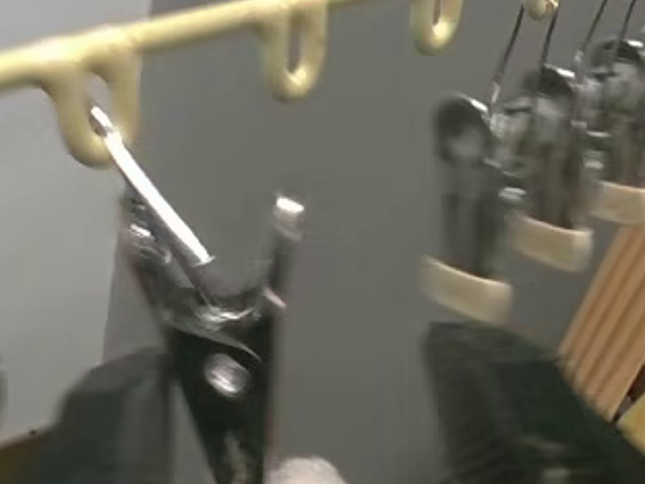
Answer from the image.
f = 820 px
Question: Find which of the point at 623,240 and the point at 513,371 lies farther from the camera. Format: JSON
Answer: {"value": "point at 623,240"}

Question: What's the as-the-crow-flies distance from the point at 178,325 to the point at 125,61 in centimetres? Format: JSON
Answer: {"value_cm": 4}

Question: Find the real distance, not the image one, between the clip @ 222,352 and the point at 623,240. Measure in centimetres. Format: JSON
Answer: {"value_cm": 39}

Question: Depth reading at the clip @ 222,352 in centimetres? Format: JSON
Answer: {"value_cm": 11}

